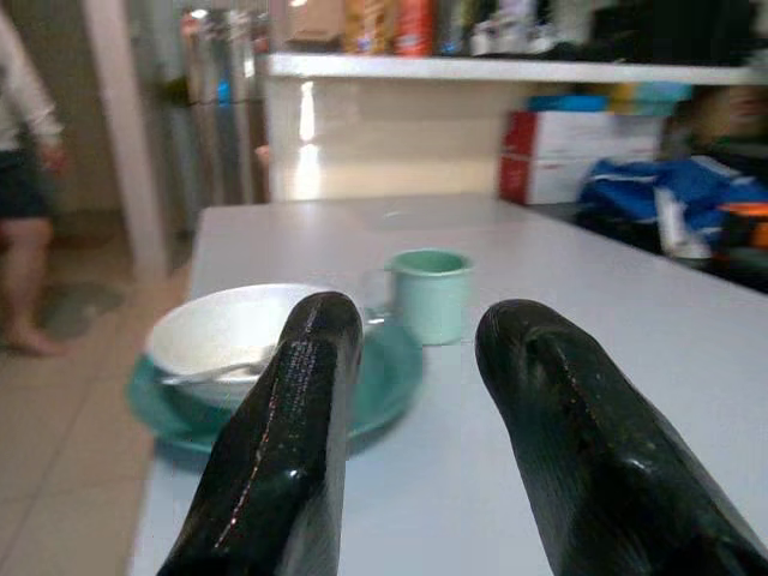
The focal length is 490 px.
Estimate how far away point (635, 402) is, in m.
0.065
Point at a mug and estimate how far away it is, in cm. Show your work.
Pixel: (430, 276)
Edges: (392, 291), (466, 302)
Apparent size = √((466 - 392)² + (302 - 291)²) = 75 px
Real size ≈ 6.9 cm
Depth = focal length · real size / apparent size = 490 · 6.9 / 75 = 45.1 cm
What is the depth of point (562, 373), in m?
0.070
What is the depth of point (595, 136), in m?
1.071
